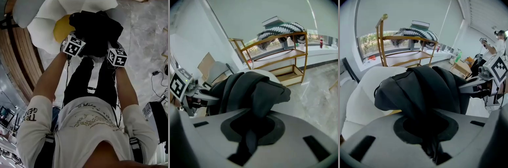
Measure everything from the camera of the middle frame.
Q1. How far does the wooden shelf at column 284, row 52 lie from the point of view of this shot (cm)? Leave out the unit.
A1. 55.6

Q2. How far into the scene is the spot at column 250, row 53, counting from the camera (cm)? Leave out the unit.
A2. 94.4

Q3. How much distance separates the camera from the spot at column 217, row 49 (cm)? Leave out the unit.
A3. 60.1

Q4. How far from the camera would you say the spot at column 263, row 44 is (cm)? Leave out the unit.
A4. 54.1

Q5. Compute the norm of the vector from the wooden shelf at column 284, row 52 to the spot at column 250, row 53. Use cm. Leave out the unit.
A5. 65.9

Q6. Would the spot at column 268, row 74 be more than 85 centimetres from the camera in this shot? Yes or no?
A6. No.

